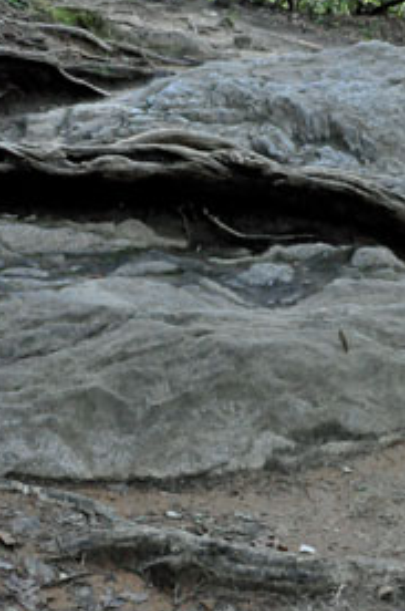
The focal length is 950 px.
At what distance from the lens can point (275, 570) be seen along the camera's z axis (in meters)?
3.37

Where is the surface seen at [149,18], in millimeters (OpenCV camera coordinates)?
(-718, -3874, 12583)

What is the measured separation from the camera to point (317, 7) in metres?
18.4

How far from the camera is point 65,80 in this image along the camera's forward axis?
8.36 m

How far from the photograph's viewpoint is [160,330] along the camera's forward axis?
4.56 m

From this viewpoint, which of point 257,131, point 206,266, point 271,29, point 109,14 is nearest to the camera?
point 206,266

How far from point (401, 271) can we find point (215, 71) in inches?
119

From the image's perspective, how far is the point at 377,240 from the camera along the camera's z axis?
6.17 meters

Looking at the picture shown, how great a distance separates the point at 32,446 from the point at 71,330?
0.81 meters

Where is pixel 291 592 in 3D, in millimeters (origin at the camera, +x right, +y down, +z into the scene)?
(305, 988, 3331)

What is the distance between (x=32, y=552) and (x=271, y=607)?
835mm

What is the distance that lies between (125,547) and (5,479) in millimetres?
630

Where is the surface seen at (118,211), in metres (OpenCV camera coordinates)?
(-0.53, -0.59, 5.89)

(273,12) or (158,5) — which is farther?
(273,12)

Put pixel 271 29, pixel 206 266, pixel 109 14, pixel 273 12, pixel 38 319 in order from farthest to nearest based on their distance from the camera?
1. pixel 273 12
2. pixel 271 29
3. pixel 109 14
4. pixel 206 266
5. pixel 38 319

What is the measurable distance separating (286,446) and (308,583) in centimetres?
97

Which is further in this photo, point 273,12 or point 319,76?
point 273,12

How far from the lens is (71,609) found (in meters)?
3.04

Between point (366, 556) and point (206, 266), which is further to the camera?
point (206, 266)

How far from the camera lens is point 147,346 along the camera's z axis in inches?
175

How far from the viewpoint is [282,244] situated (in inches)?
237

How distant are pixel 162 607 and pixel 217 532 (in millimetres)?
504

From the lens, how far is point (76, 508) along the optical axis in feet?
11.7
